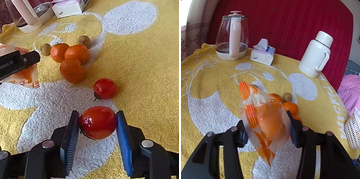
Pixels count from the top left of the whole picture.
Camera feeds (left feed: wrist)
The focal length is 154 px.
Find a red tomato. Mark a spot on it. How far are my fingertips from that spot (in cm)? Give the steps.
Where the fingertips would meet: pixel (97, 119), depth ≈ 12.9 cm
Red tomato: pixel (98, 122), depth ≈ 11.2 cm
Forward = object depth − fingertip depth = 11.2 − 12.9 = -1.7 cm
Right of the fingertips ≈ 0.1 cm
Down from the fingertips ≈ -0.2 cm
Straight-line distance = √(forward² + right² + down²) = √((-1.7)² + 0.1² + (-0.2)²) = 1.7 cm
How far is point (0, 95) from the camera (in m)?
0.288
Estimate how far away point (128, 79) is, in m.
0.212
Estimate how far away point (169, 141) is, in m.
0.138
